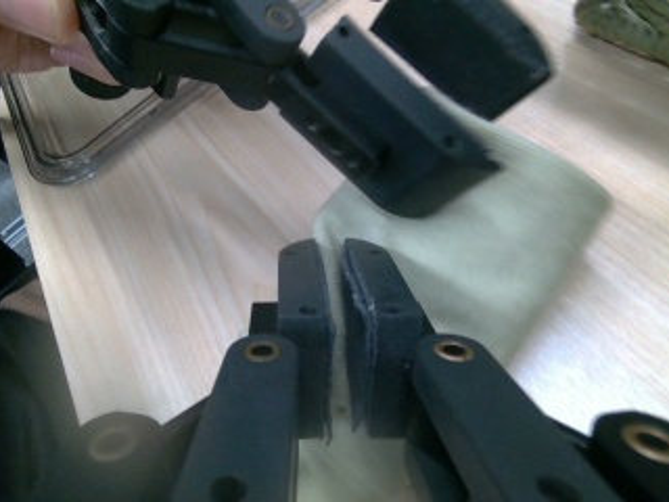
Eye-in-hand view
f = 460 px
[INFO] distance from camera to the spot at pixel (x=469, y=203) (meters): 0.089
[INFO] distance from camera to the spot at pixel (x=19, y=149) (meters): 0.208
[INFO] distance from camera to the spot at pixel (x=559, y=231) (meters): 0.090
[INFO] distance from camera to the spot at pixel (x=632, y=28) (meters): 0.137
